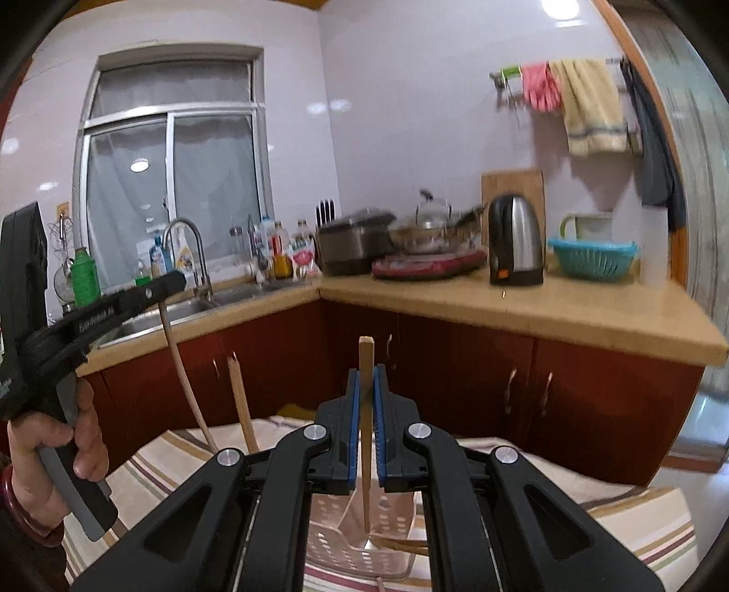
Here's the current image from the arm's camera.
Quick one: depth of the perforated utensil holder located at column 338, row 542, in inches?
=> Around 7.1 inches
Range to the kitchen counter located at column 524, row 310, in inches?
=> Around 18.2 inches
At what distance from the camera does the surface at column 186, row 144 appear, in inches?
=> Around 45.7 inches
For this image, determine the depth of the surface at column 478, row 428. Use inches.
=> Around 23.3 inches
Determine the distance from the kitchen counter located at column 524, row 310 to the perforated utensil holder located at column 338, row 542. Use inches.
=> Around 18.6 inches
